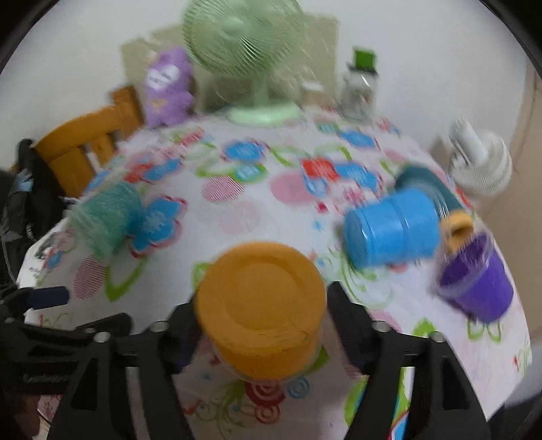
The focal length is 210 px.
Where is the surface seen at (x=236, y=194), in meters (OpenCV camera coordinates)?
(-0.038, -0.044, 0.243)

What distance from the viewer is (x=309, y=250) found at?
18.8 centimetres

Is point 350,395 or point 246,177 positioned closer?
point 350,395

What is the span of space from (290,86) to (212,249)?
1.659 feet

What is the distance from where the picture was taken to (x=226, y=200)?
238 millimetres

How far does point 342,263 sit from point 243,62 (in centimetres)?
35.0

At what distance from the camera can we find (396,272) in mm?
168

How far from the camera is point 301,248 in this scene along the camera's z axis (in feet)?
0.62

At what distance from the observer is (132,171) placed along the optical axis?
305 millimetres

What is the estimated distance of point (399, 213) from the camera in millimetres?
137

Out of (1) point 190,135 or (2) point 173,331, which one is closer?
(2) point 173,331

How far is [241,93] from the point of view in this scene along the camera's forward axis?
1.560 feet

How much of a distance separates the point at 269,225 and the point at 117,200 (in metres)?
0.17

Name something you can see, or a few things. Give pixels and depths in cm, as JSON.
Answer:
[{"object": "inverted orange cup", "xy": [261, 301], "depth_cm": 8.2}]

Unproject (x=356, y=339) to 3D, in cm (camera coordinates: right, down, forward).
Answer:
(3.4, 4.2, 6.9)

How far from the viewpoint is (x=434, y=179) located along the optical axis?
0.18 m

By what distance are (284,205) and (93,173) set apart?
0.82 metres

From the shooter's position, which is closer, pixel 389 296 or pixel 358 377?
pixel 358 377
